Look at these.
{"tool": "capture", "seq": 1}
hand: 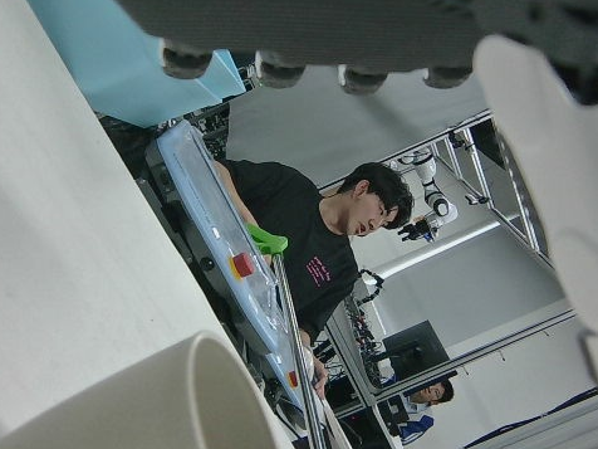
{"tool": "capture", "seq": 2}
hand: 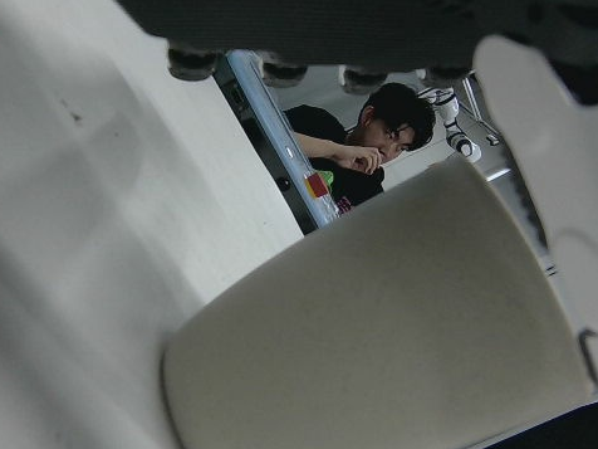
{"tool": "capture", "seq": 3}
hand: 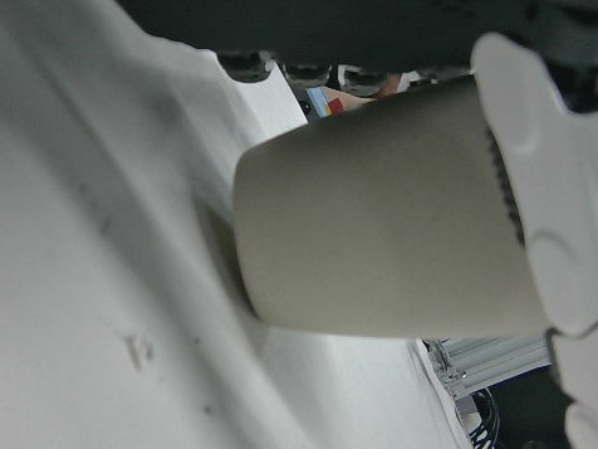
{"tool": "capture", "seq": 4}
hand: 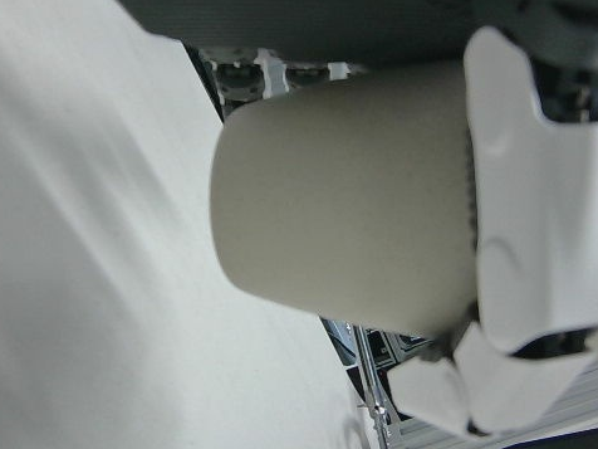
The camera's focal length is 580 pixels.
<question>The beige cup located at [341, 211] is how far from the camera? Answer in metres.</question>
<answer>0.109 meters.</answer>
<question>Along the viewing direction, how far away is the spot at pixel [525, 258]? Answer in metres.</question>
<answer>0.081 meters.</answer>
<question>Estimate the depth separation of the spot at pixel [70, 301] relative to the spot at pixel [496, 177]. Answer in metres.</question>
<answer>0.130 meters.</answer>
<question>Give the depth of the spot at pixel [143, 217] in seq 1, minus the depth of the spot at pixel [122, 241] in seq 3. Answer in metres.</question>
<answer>0.338 meters.</answer>
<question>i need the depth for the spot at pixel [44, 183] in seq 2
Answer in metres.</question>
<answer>0.159 meters.</answer>
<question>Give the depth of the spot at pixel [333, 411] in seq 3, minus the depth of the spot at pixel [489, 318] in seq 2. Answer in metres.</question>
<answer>0.083 meters.</answer>
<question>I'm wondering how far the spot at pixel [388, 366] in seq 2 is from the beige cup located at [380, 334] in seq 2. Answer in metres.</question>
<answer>0.007 meters.</answer>
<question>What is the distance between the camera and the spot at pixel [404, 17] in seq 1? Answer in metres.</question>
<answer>0.083 meters.</answer>
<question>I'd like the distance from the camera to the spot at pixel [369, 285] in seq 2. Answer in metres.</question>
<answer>0.132 meters.</answer>
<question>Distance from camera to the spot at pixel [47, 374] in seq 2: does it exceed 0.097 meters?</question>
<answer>Yes.</answer>
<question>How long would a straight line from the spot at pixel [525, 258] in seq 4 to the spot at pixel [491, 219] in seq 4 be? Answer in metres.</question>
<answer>0.008 meters.</answer>
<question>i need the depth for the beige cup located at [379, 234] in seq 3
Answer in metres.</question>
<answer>0.120 meters.</answer>
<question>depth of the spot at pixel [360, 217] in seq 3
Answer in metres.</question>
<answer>0.121 meters.</answer>
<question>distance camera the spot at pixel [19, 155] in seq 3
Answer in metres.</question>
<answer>0.092 meters.</answer>
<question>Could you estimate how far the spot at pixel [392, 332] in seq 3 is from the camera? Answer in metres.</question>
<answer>0.136 meters.</answer>
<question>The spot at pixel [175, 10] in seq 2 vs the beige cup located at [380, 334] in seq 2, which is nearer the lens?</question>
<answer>The spot at pixel [175, 10] in seq 2.</answer>
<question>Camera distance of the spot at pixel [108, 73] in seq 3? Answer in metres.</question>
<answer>0.140 meters.</answer>
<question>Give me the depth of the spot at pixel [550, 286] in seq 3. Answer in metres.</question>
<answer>0.086 meters.</answer>
